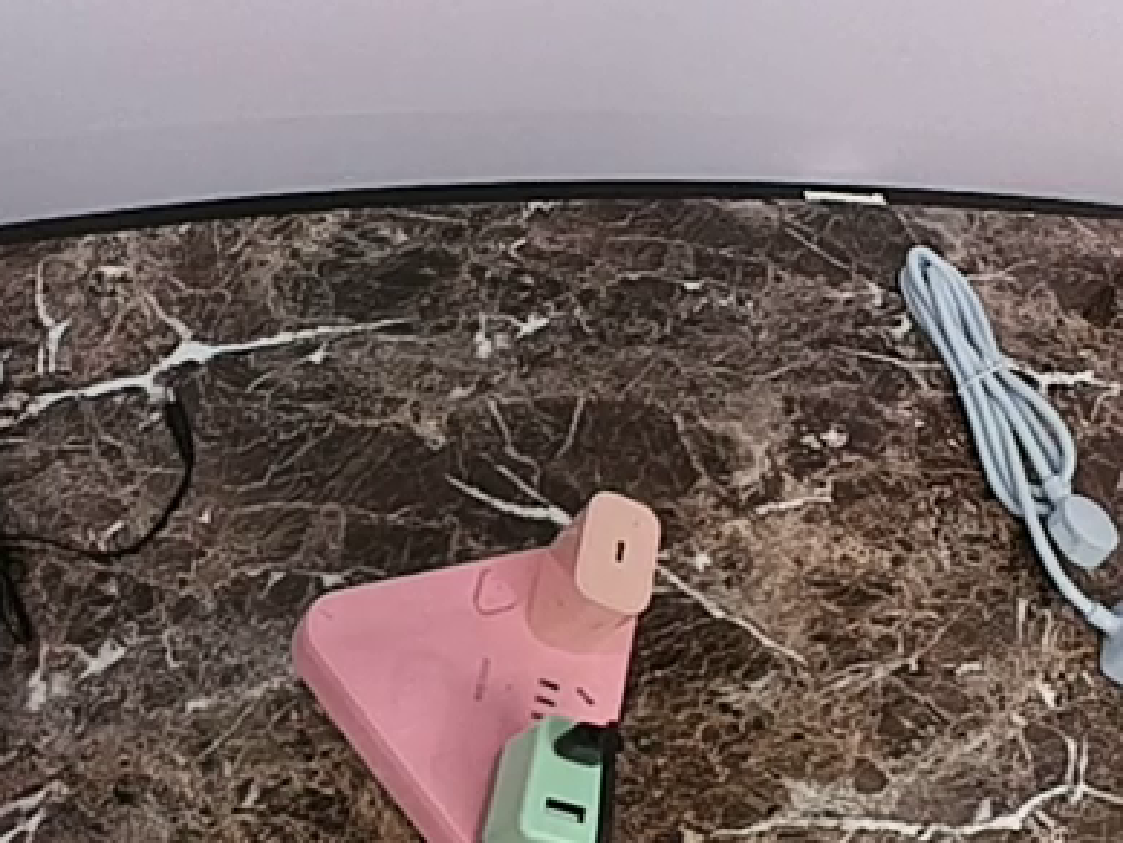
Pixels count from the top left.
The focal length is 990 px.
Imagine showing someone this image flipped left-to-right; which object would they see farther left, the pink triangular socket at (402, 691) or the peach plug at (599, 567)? The peach plug
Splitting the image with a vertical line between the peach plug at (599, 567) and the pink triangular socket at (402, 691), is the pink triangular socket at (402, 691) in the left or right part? Left
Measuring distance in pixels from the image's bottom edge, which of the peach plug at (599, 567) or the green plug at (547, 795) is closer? The green plug
